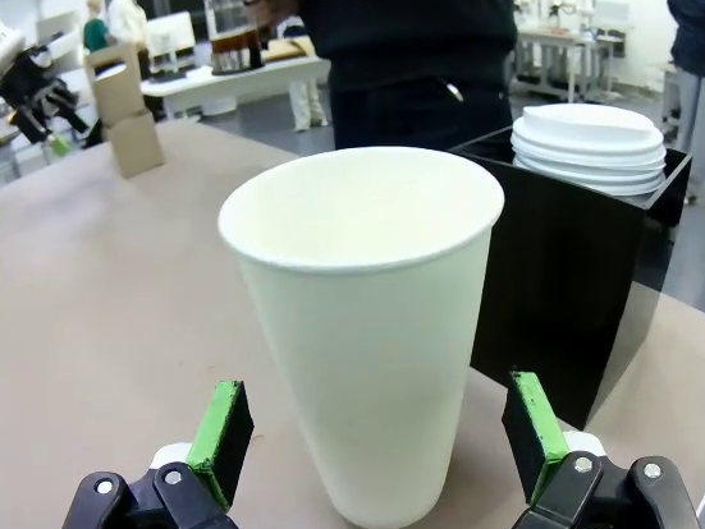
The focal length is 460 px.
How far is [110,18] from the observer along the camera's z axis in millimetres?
3575

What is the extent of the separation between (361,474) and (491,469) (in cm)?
9.7

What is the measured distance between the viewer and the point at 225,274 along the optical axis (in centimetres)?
42.6

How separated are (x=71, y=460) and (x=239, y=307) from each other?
0.184 metres

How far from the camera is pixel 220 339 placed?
1.133 feet

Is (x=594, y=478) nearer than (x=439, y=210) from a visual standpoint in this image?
Yes

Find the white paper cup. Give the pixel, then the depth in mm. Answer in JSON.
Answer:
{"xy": [365, 337], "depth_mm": 122}

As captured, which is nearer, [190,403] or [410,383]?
[410,383]

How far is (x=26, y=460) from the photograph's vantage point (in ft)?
0.807

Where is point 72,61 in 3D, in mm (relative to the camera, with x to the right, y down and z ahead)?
(-3789, -2749, 5112)

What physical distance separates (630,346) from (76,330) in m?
0.437

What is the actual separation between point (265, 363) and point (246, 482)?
0.320 feet

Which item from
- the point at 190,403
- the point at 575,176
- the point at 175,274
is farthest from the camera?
the point at 175,274

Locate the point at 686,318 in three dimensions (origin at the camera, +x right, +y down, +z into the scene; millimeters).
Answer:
(266, 43, 305)

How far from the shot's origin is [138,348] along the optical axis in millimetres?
343

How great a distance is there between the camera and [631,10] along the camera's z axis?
431.5 cm

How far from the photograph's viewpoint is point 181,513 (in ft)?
0.265

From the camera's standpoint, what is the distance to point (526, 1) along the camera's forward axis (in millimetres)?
4498
